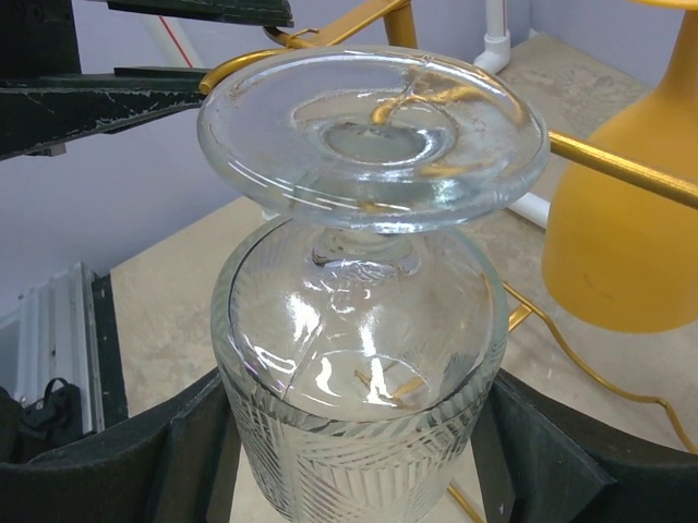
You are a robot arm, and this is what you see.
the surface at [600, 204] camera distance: 18.6cm.
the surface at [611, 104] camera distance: 55.5cm.
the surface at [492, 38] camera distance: 61.9cm.
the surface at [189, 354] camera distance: 52.1cm.
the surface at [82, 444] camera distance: 7.4cm.
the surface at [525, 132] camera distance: 8.2cm.
